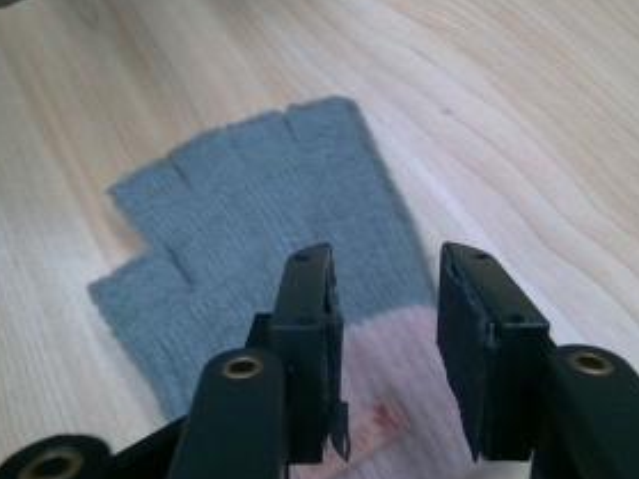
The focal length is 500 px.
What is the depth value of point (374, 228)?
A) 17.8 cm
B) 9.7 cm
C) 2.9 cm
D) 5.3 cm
A
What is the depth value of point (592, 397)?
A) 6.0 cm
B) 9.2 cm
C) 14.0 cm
A
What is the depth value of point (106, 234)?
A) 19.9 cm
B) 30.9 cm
A
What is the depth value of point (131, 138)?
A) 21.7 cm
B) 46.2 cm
A
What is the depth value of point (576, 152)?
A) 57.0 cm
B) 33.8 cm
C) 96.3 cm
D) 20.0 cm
D
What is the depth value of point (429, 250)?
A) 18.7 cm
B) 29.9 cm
A
